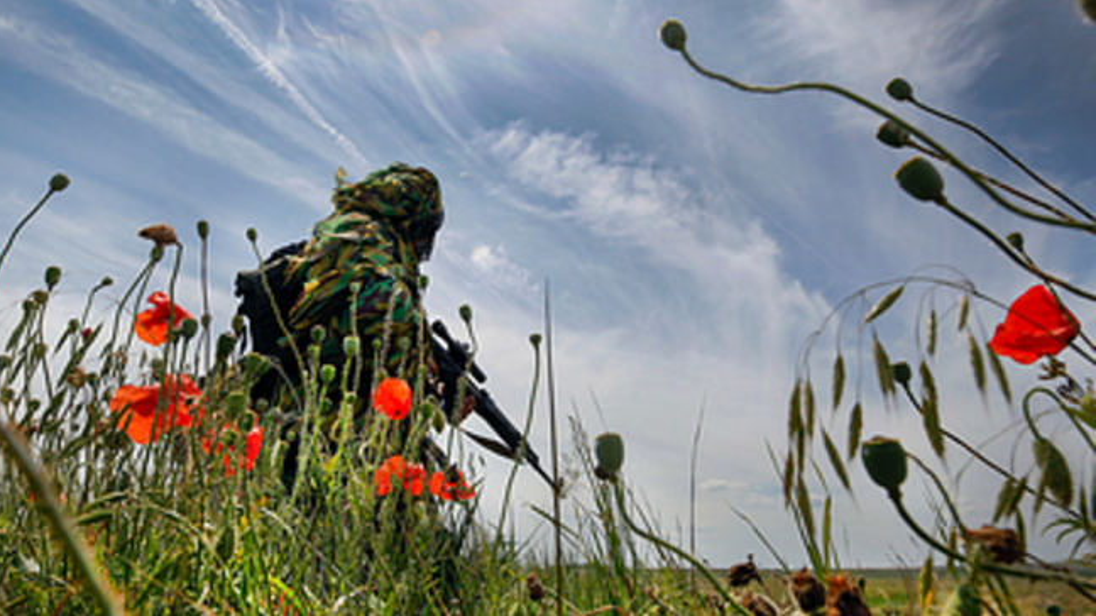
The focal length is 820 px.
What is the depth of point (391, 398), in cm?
138.6
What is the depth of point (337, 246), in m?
2.363
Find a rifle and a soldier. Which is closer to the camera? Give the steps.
Rifle: at (484, 403), depth: about 246.1 cm
Soldier: at (347, 290), depth: about 221.7 cm
Depths: 221.7 < 246.1
Closer to the camera: soldier
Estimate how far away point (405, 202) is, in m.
2.768
